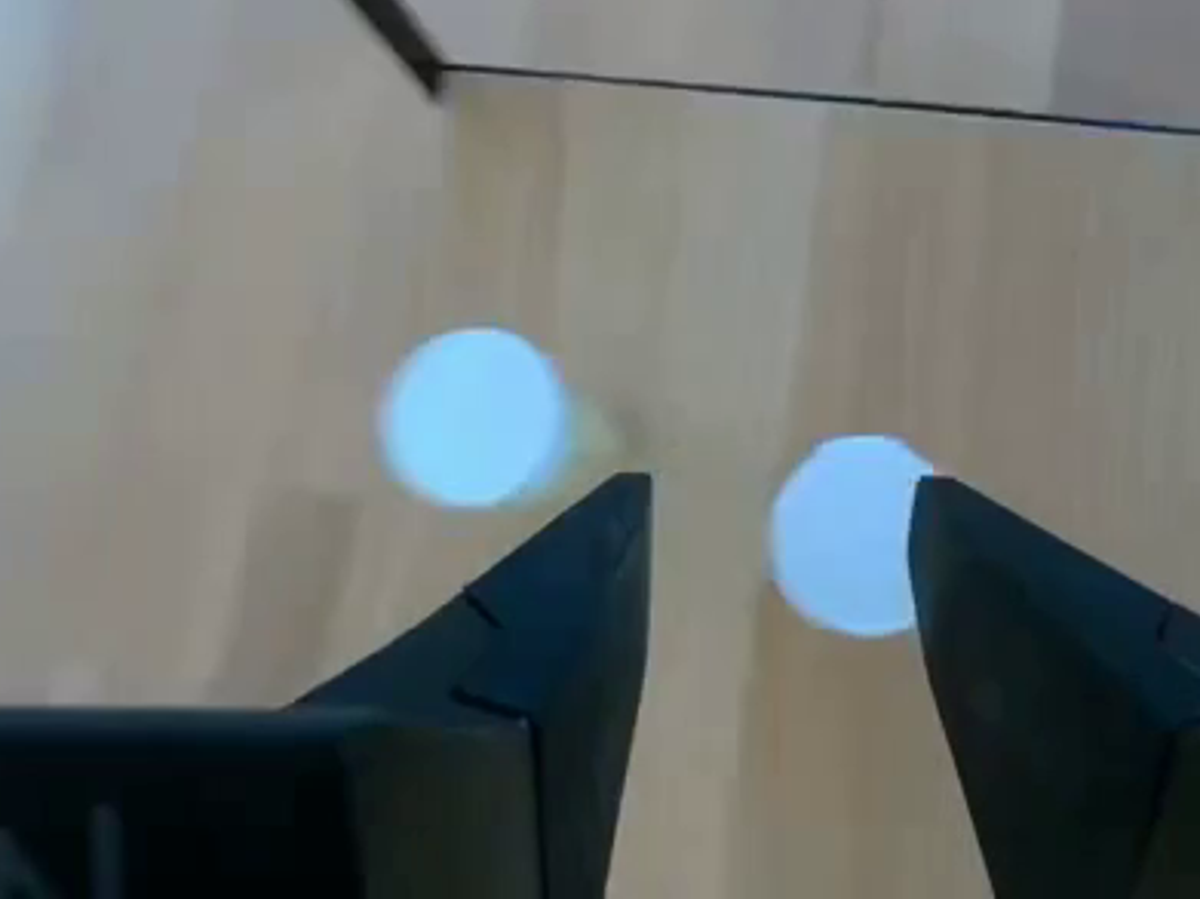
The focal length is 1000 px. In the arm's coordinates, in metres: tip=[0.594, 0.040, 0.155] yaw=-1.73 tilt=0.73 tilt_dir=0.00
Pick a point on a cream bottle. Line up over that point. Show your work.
Cream bottle: at (851, 532)
Spot straight below the gripper: (802, 572)
Offset right in the picture ~ 0.007 m
Offset up in the picture ~ 0.005 m
Picture right, in the arm's axes = (cos(yaw), sin(yaw)) = (cos(-1.73), sin(-1.73)) = (-0.159, -0.987)
Picture up, in the arm's axes = (-sin(yaw), cos(yaw)) = (0.987, -0.159)
Move = offset right * picture right + offset up * picture up = 0.007 * (-0.159, -0.987) + 0.005 * (0.987, -0.159) = (0.004, -0.008) m
New position = tip + move = (0.594, 0.040) + (0.004, -0.008) = (0.598, 0.032) m
Distance to move = sqrt(0.004**2 + (-0.008)**2) = 0.009 m
Lined up before moving (within 0.02 m)? 0.009 < 0.02, so yes
